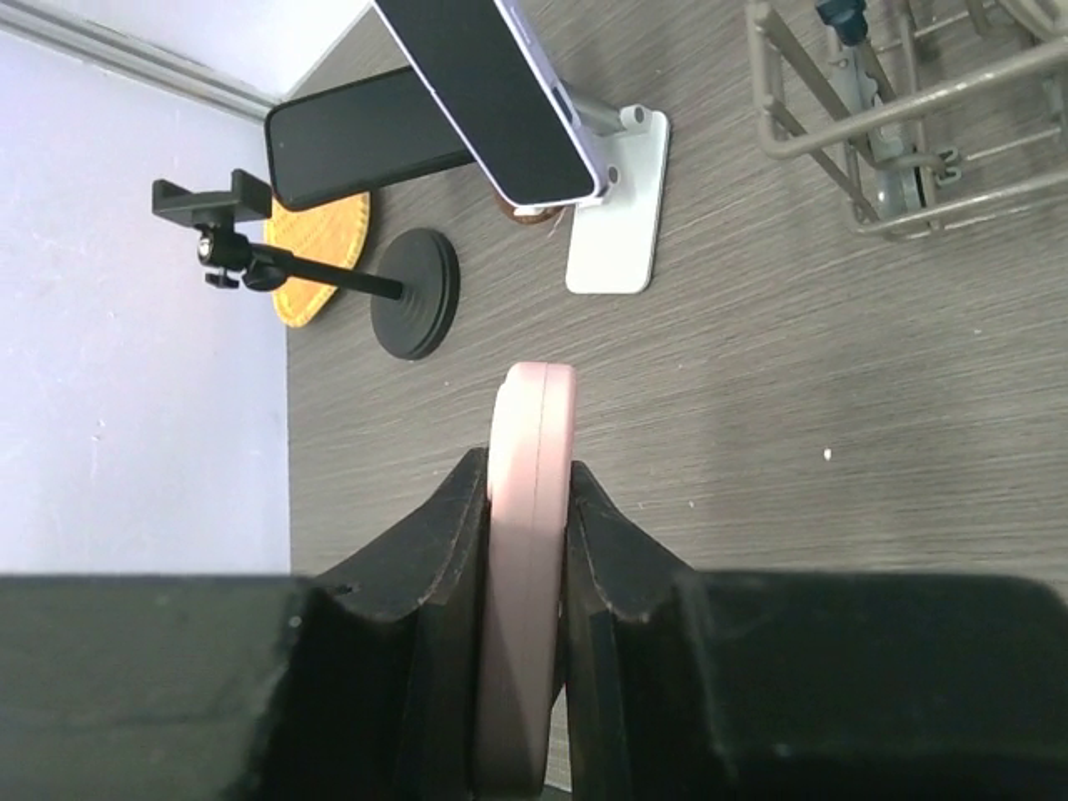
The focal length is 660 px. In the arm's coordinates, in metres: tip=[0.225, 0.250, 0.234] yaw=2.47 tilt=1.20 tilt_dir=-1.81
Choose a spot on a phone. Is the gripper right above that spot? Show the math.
Phone: at (476, 54)
Where the gripper would land: (879, 486)
Offset right in the picture ~ -0.119 m
Offset up in the picture ~ 0.204 m
Picture right, in the arm's axes = (cos(yaw), sin(yaw)) = (cos(2.47), sin(2.47)) = (-0.783, 0.622)
Picture up, in the arm's axes = (-sin(yaw), cos(yaw)) = (-0.622, -0.783)
Move = offset right * picture right + offset up * picture up = -0.119 * (-0.783, 0.622) + 0.204 * (-0.622, -0.783) = (-0.034, -0.234) m
Target = tip + move = (0.225, 0.250) + (-0.034, -0.234) = (0.191, 0.016) m
Distance to move = sqrt((-0.034)**2 + (-0.234)**2) = 0.236 m
Lined up (within 0.02 m)? 0.236 >= 0.02, so no
